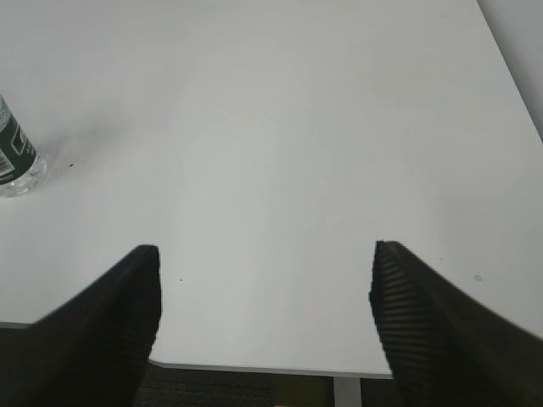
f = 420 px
fingertips to the bottle along approach axis: 269 millimeters
the bottle horizontal side vs hand: left
